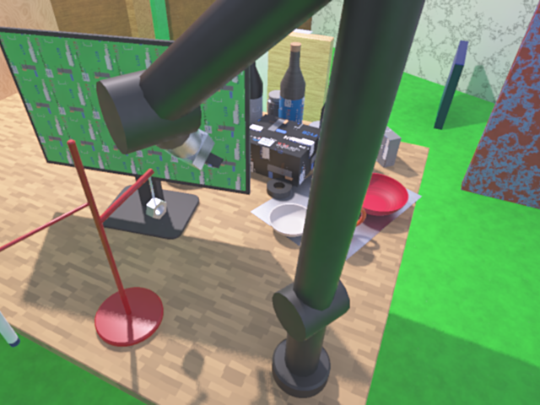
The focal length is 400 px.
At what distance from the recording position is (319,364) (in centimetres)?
67.0

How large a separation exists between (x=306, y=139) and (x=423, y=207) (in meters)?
1.348

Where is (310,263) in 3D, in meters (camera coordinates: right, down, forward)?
(0.048, 0.073, 0.474)

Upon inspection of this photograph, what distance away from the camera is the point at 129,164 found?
0.911m

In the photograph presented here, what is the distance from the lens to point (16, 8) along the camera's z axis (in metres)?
1.430

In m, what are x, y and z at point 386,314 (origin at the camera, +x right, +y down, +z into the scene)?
(0.228, 0.221, 0.794)

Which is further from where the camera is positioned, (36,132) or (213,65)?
(36,132)

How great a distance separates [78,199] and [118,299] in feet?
1.267

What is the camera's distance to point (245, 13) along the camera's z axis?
0.978 feet

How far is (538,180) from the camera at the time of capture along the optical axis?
2139 mm

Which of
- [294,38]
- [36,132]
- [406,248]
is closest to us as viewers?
[36,132]

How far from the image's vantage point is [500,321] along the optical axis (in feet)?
5.489

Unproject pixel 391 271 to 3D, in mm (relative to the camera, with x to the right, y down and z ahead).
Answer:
(265, 150, 880)

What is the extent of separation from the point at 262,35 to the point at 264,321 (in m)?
0.586

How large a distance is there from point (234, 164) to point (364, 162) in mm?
509

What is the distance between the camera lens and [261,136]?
111.6 centimetres

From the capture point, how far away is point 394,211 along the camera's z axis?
97.3 cm

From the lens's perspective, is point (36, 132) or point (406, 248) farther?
point (406, 248)

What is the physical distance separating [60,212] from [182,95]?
0.795 metres

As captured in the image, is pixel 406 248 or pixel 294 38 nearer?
pixel 406 248

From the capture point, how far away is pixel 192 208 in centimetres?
100.3

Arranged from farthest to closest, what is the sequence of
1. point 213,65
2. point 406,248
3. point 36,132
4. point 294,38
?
point 294,38
point 406,248
point 36,132
point 213,65

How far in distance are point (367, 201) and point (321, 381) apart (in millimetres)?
530
